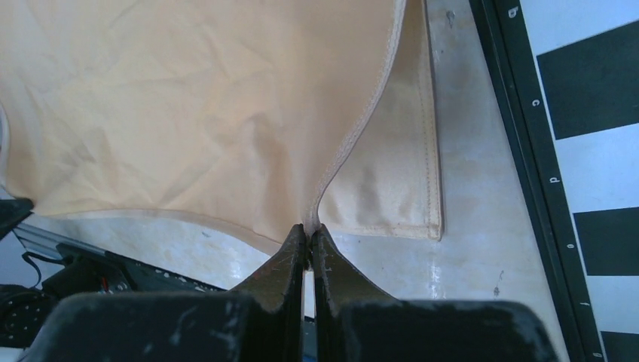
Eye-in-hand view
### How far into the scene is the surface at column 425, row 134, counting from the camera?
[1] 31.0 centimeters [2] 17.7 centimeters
[2]

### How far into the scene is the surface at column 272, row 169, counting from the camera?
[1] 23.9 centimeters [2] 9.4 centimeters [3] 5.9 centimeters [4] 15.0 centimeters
[1]

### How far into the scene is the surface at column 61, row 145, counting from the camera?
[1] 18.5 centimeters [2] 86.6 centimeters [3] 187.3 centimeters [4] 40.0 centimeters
[4]

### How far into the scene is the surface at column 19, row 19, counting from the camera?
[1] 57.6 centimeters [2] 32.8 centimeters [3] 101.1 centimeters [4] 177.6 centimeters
[2]

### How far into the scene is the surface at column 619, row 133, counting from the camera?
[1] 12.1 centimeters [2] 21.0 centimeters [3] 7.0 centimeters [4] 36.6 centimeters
[1]

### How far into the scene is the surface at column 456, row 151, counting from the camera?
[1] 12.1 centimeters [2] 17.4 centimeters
[2]

